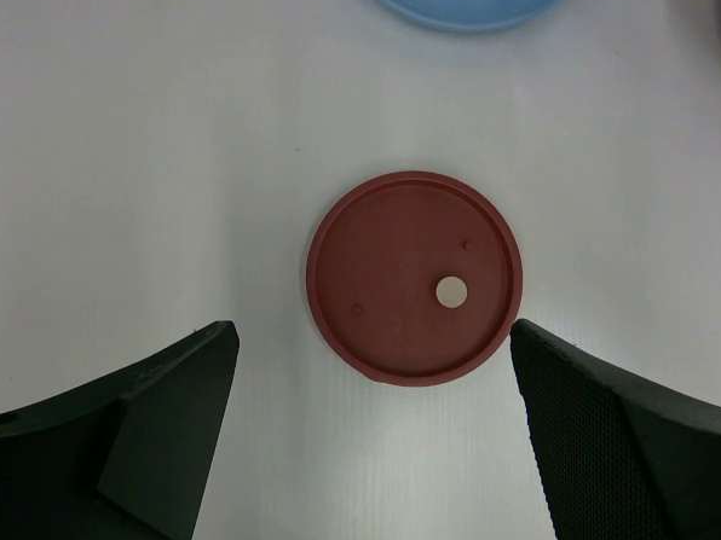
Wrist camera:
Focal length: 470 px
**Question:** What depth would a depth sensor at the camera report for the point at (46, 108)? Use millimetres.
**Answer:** 332 millimeters.

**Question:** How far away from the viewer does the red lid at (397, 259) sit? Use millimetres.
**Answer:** 322 millimeters.

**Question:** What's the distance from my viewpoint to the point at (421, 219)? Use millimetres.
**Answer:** 324 millimeters.

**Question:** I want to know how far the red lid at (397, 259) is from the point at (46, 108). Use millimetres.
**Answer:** 268 millimeters.

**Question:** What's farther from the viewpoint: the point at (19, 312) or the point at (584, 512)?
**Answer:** The point at (19, 312).

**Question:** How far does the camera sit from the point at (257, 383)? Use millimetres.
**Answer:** 317 millimeters.

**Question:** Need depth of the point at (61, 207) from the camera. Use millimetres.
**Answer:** 326 millimeters.

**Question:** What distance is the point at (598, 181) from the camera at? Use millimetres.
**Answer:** 332 millimeters.

